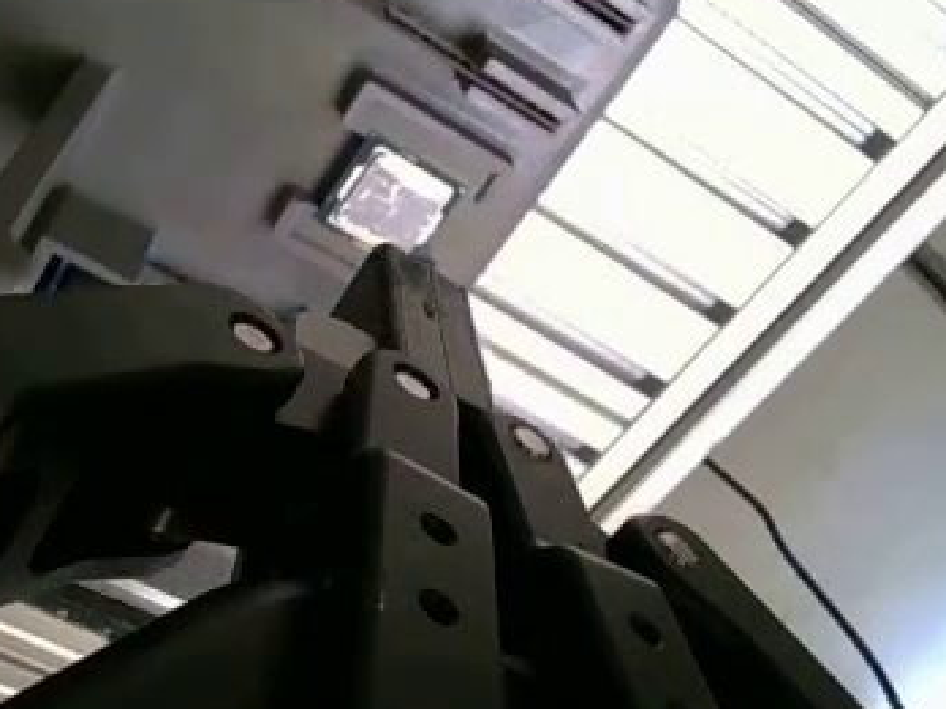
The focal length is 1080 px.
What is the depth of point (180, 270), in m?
0.382
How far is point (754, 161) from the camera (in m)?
0.369
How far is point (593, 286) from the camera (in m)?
0.394
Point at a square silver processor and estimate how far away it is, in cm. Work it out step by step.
Location: (390, 199)
Endpoints: (344, 177), (436, 230)
Size in the image = √((436 - 344)² + (230 - 177)²) = 106 px
Physical size ≈ 3.5 cm
Depth = focal length × physical size / size in the image = 1080 × 3.5 / 106 = 35.7 cm
